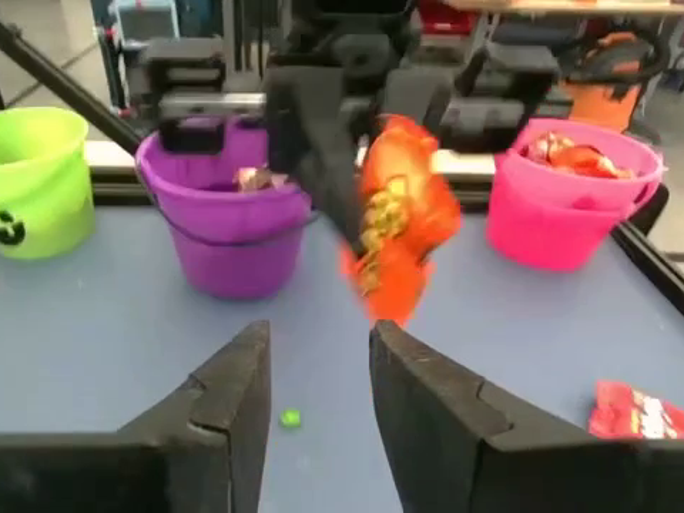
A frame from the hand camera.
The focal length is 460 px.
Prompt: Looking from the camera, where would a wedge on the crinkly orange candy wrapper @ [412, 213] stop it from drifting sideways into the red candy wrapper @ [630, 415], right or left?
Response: Right.

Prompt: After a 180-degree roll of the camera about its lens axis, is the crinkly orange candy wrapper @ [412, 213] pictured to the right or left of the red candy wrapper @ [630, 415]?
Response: Right.

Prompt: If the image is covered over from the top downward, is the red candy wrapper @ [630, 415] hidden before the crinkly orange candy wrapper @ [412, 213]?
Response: No.

